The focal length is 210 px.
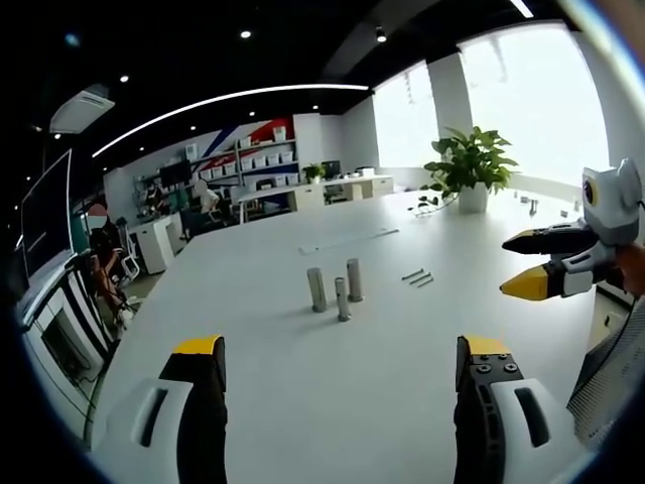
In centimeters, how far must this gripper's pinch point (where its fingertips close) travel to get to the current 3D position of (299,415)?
11.2

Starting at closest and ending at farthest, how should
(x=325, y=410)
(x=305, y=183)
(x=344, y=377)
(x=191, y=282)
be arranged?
(x=325, y=410)
(x=344, y=377)
(x=191, y=282)
(x=305, y=183)

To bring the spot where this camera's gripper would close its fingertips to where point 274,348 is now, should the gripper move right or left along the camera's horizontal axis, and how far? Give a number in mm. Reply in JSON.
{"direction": "left", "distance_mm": 80}

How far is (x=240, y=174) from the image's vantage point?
14.706 ft

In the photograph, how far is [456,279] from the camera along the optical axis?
330mm

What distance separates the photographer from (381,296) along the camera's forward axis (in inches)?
12.74

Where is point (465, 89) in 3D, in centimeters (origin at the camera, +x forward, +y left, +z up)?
(179.6, -166.2, 199.9)

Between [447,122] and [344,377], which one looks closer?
[344,377]

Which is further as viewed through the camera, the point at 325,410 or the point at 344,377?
the point at 344,377

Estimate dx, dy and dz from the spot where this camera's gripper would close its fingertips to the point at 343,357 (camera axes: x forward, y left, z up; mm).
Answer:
(103, -5, -69)

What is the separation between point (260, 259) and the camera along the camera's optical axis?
1.721ft

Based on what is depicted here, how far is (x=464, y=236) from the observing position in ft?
1.687

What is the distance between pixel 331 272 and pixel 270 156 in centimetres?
511.7

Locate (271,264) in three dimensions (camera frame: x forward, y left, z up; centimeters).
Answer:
(49.0, 15.1, -4.6)

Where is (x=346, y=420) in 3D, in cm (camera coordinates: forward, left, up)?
(14.2, -1.0, -15.6)

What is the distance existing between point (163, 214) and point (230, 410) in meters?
4.380

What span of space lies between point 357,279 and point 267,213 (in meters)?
4.289

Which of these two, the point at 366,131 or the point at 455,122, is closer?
the point at 455,122

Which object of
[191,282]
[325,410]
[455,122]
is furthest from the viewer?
[455,122]

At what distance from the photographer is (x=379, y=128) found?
4.082m

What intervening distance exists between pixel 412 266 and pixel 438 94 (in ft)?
10.406

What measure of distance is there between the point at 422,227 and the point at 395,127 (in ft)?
12.638

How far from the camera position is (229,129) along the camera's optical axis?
430.7 centimetres

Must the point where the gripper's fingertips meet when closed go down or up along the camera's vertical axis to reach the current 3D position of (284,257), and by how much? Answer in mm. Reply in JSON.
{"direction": "up", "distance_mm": 28}

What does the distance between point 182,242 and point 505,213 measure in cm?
408.2

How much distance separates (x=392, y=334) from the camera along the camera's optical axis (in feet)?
0.800

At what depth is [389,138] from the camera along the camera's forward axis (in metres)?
3.903
